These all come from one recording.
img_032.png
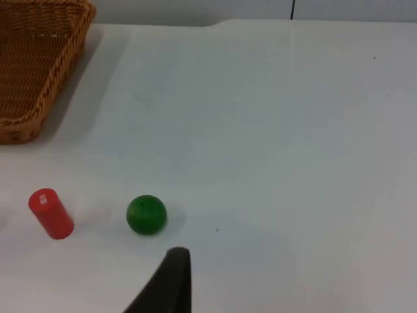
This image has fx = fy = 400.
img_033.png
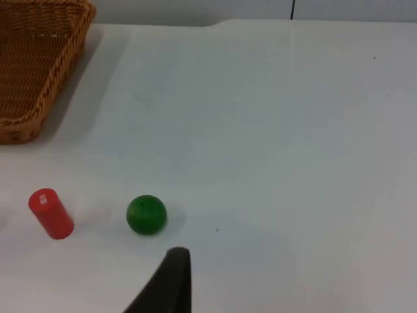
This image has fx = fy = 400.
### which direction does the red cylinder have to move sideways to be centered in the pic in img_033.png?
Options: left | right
right

